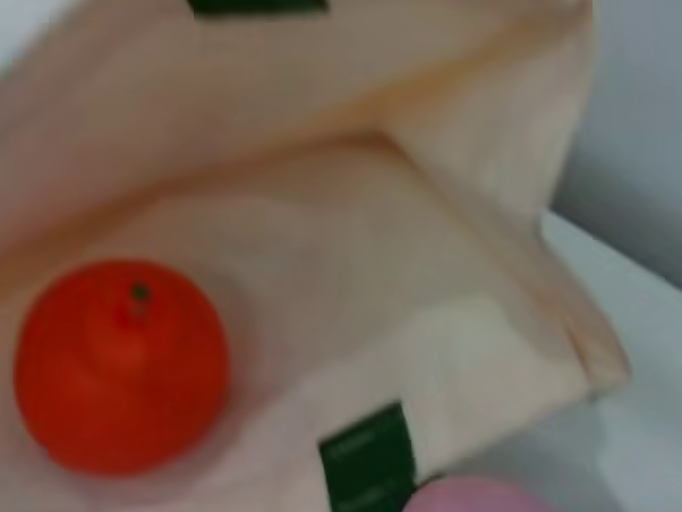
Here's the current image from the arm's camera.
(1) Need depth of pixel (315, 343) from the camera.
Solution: 29cm.
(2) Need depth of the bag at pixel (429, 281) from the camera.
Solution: 28cm.
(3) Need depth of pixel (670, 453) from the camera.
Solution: 29cm.
